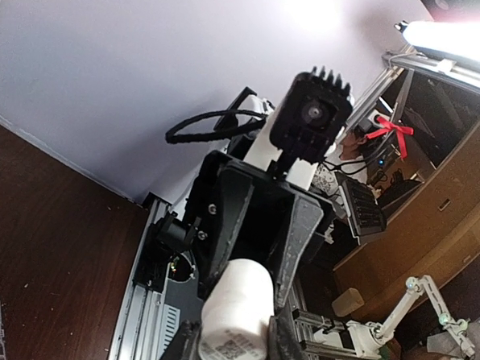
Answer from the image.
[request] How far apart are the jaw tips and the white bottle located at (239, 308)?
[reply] about 1.2 centimeters
